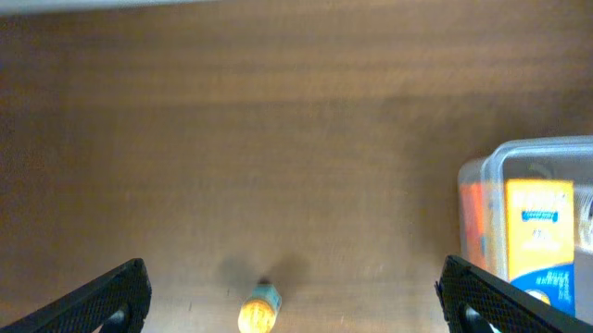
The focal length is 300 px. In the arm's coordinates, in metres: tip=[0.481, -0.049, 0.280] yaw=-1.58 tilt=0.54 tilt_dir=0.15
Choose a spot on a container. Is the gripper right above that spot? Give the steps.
Container: at (534, 174)
Going straight down, the gripper lands at: (319, 210)
Offset right in the picture ≈ 0.213 m
Offset up in the picture ≈ 0.044 m
Picture right, in the arm's axes = (cos(yaw), sin(yaw)) = (cos(-1.58), sin(-1.58)) = (-0.009, -1.000)
Picture up, in the arm's axes = (-sin(yaw), cos(yaw)) = (1.000, -0.009)
Move = offset right × picture right + offset up × picture up = 0.213 × (-0.009, -1.000) + 0.044 × (1.000, -0.009) = (0.042, -0.213) m
Target = tip + move = (0.481, -0.049) + (0.042, -0.213) = (0.523, -0.262) m
Length of the move = √(0.042² + (-0.213)²) = 0.217 m
Lined up (within 0.02 m)? 0.217 ≥ 0.02, so no
